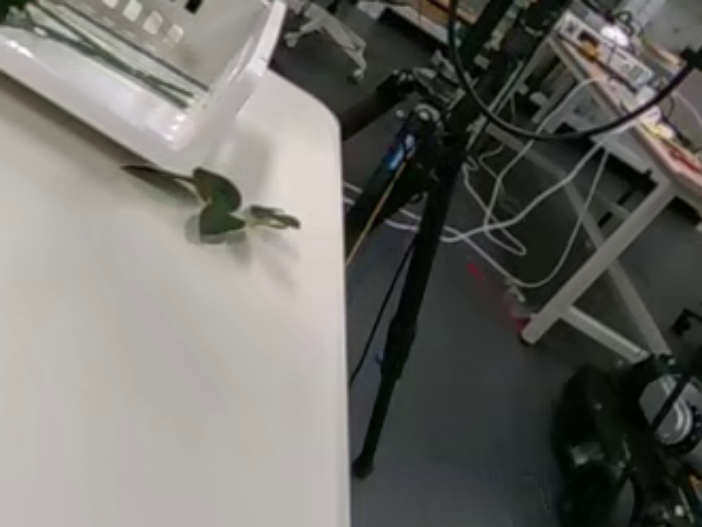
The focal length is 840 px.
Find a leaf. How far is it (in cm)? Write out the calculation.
Location: (213, 190)
Edge pixels: (193, 179), (241, 203)
Size in the image = sqrt((241 - 193)^2 + (203 - 179)^2) = 54 px
Physical size: about 4.4 cm
Distance from the camera = focal length * physical size / size in the image = 840 * 4.4 / 54 = 68.4 cm
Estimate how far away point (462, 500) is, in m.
1.897
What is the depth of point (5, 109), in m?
0.629
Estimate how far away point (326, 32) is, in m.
4.473
